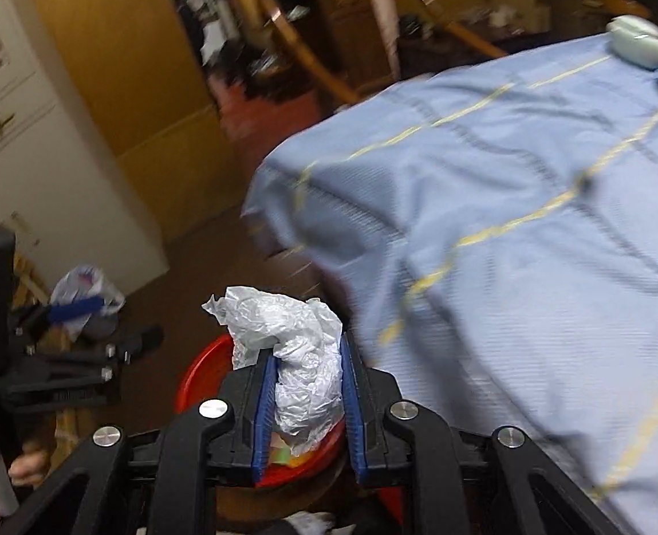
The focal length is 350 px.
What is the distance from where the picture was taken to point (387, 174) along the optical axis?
239 millimetres

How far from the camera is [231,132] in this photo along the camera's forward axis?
8.663 ft

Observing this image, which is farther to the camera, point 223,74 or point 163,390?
point 223,74

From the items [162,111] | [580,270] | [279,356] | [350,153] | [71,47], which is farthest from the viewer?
[162,111]

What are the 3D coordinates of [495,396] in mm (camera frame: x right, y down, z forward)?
(84, 65, 155)

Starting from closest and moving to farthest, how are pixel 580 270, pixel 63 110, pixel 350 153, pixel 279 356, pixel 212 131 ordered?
pixel 279 356
pixel 580 270
pixel 350 153
pixel 63 110
pixel 212 131

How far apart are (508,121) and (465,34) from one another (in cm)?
81.9

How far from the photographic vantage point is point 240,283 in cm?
130.8

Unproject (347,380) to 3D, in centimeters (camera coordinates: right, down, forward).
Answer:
(0.6, 3.4, 10.2)

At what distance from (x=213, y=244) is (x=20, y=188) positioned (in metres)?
0.88

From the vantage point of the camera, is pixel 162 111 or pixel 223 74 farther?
pixel 223 74

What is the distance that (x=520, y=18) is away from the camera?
5.191ft

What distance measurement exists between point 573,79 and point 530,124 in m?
0.20

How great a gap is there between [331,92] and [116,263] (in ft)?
3.56

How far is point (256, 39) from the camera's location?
304.0 centimetres

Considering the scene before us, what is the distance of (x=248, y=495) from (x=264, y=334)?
487 mm

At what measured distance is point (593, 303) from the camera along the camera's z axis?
17.4 cm

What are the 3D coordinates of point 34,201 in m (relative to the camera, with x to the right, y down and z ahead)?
(-1.038, -0.223, 0.909)

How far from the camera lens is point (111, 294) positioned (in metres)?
1.16

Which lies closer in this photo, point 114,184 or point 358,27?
point 358,27

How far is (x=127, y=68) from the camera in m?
1.12

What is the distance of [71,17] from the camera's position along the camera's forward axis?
2.742 ft

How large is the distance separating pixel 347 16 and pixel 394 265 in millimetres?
996
